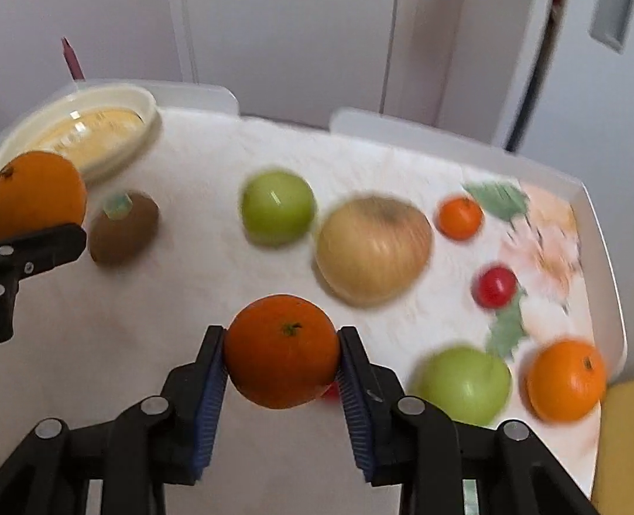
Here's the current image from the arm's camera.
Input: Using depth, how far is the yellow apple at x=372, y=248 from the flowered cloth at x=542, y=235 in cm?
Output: ~20.5 centimeters
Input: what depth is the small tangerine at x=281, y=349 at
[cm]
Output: ~9.8 centimeters
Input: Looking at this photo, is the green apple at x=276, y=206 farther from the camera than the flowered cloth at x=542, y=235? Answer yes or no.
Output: no
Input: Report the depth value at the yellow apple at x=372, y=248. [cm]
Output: ~18.9 centimeters
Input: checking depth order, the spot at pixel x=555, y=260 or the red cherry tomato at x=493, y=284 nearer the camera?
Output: the red cherry tomato at x=493, y=284
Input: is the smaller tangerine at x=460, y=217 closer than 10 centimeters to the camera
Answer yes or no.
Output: no
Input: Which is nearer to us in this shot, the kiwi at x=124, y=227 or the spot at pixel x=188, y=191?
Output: the kiwi at x=124, y=227
